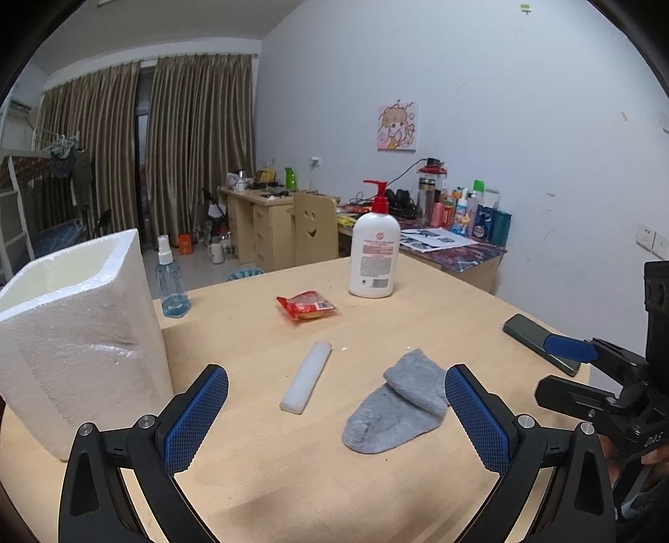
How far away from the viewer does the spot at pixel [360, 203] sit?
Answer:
Roughly 1.4 m
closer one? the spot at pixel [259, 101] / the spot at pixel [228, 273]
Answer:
The spot at pixel [228, 273]
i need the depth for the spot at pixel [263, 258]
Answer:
Roughly 1.8 m
